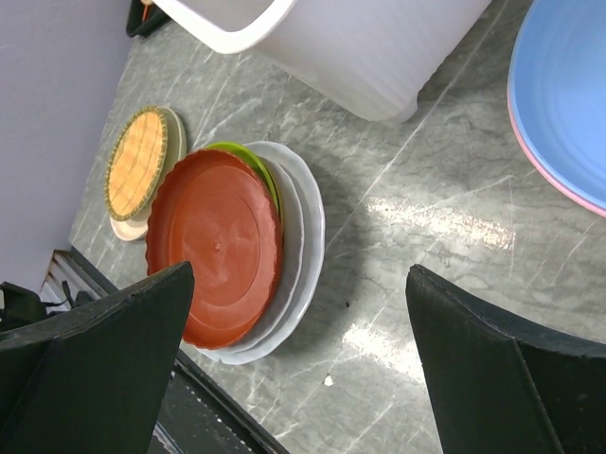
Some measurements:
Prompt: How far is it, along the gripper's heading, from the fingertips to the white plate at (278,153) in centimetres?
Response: 18.6 cm

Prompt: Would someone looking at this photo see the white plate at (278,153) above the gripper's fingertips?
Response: Yes

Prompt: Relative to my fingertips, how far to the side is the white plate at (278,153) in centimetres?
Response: Left 2.5 cm

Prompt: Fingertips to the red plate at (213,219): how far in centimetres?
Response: 21.4 cm

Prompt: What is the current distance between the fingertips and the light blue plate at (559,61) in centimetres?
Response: 21.7 cm

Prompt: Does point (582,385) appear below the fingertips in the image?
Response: Yes

